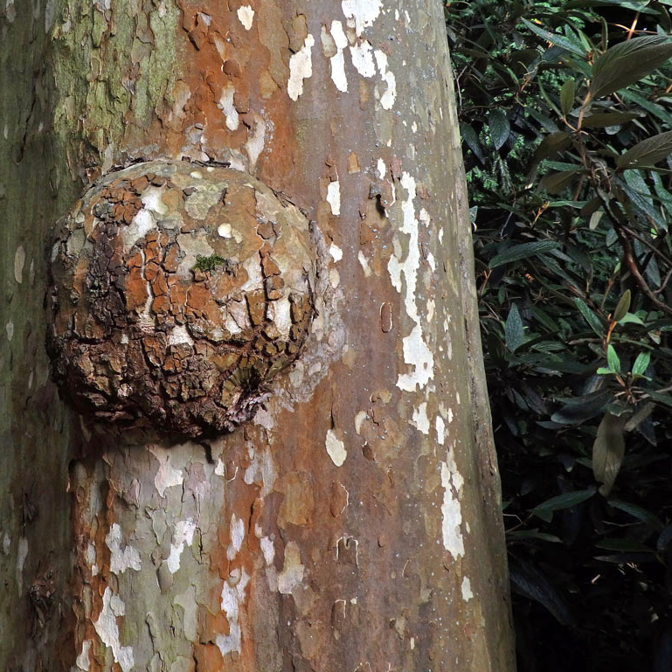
camera to pixel x=124, y=275 distance pls
The camera sees pixel x=124, y=275 at a depth of 4.9 feet.
Roughly how far is pixel x=232, y=56 from the knot in bark at pixel x=177, y=296 in the actual scene?
Pixel x=232, y=56 and the knot in bark at pixel x=177, y=296 are 1.1 feet apart.
From where the camera sits, does the knot in bark lie nearer than the dark green leaf at pixel x=631, y=62?
Yes
Tell me if pixel x=232, y=56 is nearer to the camera than 2.5 feet.
No
What's the spatial distance between pixel x=124, y=275 and the dark green leaf at pixel x=631, y=62?
A straight line from pixel x=124, y=275 to the dark green leaf at pixel x=631, y=62 would be 3.5 feet long.
Give the depth of pixel x=232, y=199 relative to the camera.
The distance from the camera to pixel x=232, y=199 is 5.0 feet.
Find the distance between pixel x=204, y=331 and the camera.
Looking through the camera, pixel x=204, y=331 is about 4.9 feet away.
